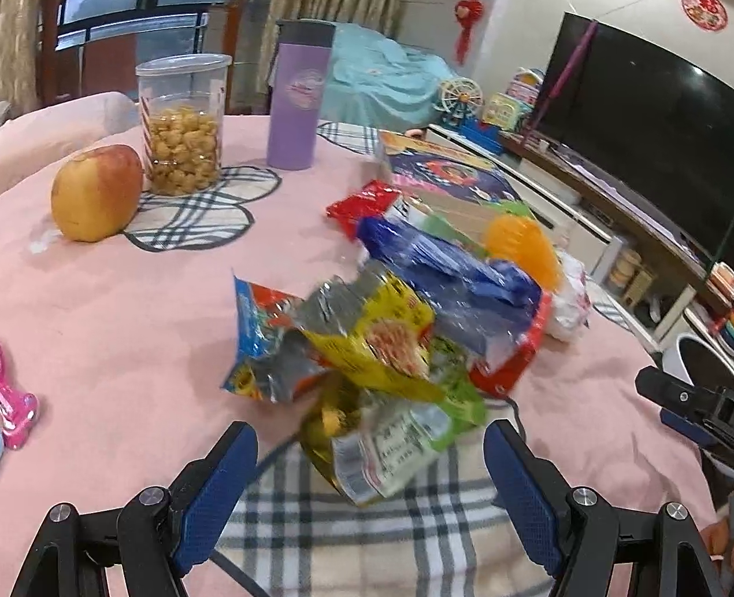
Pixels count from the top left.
Where along the depth axis is the surface at (495, 125), counting from the camera? Answer in a sentence.
The surface at (495, 125) appears at a camera distance of 158.0cm.
How much distance separates the camera from the surface at (199, 362)? Answer in a sentence.
The range from the camera to the surface at (199, 362) is 18.6cm.
What's the distance from my viewpoint to the surface at (618, 198)? Answer in a sentence.
The distance between the camera and the surface at (618, 198) comes out to 115.1cm.
Camera distance of the surface at (351, 468)? Answer in a sentence.
The picture puts the surface at (351, 468) at a depth of 14.0cm.
